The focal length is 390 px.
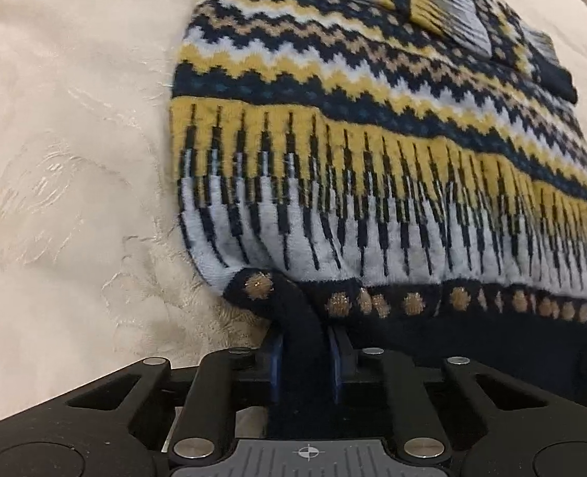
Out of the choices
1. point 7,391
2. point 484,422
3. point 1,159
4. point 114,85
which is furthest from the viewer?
point 114,85

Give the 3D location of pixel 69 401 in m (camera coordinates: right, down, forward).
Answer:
(-0.050, 0.036, 0.071)

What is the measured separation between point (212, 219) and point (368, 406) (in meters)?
0.100

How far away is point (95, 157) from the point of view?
0.157 m

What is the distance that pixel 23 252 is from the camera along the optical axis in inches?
5.26

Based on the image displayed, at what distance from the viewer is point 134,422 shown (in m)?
0.068

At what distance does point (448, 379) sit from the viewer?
3.36 inches

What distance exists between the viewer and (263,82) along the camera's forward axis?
0.640ft

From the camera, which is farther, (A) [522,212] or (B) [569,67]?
(B) [569,67]

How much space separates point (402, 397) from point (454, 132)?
0.203 m

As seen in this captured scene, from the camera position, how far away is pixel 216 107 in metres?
0.182

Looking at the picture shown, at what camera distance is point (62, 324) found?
0.432 ft

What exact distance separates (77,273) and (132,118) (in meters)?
0.077

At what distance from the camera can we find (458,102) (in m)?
0.244

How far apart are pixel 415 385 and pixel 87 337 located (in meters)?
0.119

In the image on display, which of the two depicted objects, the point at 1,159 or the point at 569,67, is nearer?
the point at 1,159

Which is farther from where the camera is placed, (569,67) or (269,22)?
(569,67)

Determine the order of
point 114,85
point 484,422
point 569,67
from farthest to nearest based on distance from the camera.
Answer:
point 569,67
point 114,85
point 484,422

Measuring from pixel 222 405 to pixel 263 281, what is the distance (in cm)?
7.7

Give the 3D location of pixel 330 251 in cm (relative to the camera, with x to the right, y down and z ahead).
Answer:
(1.6, 0.6, 17.2)

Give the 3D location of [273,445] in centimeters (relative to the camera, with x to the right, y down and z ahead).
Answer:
(-0.4, 3.7, 6.2)

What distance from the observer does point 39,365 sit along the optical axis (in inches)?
4.73

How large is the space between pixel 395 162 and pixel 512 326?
115 millimetres
